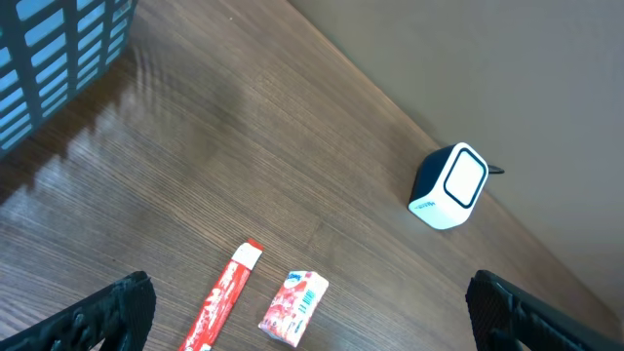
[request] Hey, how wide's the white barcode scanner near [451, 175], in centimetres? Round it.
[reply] 10 cm
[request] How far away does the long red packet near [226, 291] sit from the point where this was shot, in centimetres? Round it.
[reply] 33 cm
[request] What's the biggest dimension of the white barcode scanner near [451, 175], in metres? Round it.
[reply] 0.14 m
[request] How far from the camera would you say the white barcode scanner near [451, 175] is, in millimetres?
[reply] 491 mm
